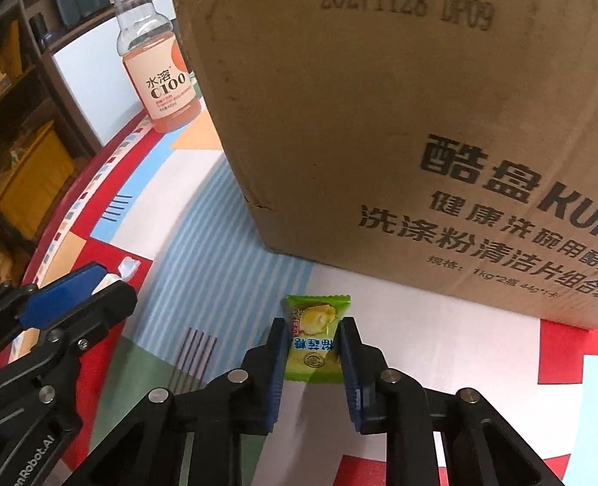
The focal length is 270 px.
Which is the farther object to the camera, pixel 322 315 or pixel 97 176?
pixel 97 176

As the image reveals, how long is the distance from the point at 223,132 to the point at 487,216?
8.8cm

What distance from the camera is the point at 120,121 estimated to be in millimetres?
690

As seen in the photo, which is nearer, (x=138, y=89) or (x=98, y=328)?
(x=98, y=328)

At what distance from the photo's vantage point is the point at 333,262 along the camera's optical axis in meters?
0.134

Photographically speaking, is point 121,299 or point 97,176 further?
point 97,176

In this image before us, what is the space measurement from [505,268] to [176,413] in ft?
0.415

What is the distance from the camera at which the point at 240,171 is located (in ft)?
0.315

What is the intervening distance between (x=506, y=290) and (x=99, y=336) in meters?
0.176

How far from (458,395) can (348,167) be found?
3.10 inches

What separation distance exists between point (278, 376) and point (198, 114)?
0.929 ft

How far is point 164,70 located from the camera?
0.650 feet

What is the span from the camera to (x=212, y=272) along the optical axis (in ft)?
0.497

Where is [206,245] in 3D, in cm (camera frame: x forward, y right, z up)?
(16.3, -5.9, -0.1)

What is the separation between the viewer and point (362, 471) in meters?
0.086

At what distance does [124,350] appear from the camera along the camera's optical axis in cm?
13.1

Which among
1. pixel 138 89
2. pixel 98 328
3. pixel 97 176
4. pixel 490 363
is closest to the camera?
pixel 98 328

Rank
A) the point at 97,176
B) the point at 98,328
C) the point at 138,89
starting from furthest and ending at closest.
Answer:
the point at 97,176 > the point at 138,89 > the point at 98,328

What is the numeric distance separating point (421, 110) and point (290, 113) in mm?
34

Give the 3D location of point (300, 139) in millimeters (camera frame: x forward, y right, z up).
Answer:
(73, 0, 30)

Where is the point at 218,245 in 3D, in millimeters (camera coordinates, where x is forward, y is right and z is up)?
(161, -50, -1)

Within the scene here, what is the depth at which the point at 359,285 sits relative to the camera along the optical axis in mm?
135

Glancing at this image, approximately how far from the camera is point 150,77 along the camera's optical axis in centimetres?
19.5
